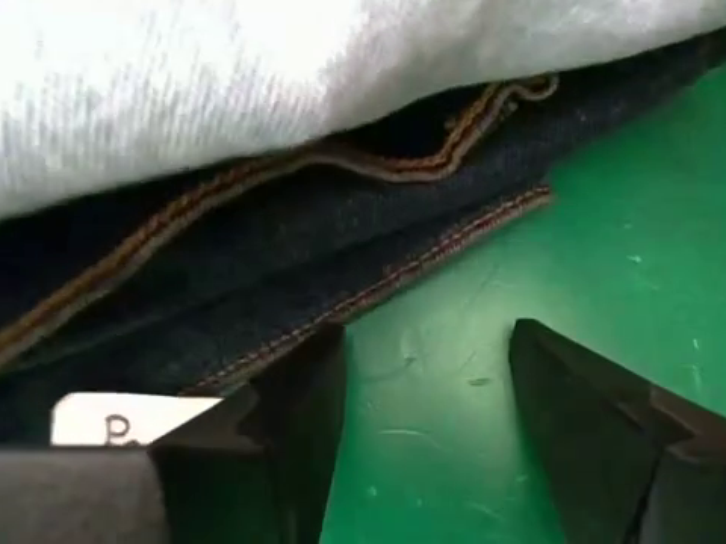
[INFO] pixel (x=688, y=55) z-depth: 4.2 inches
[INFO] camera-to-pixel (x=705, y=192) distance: 4.6 inches
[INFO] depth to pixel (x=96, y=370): 4.1 inches
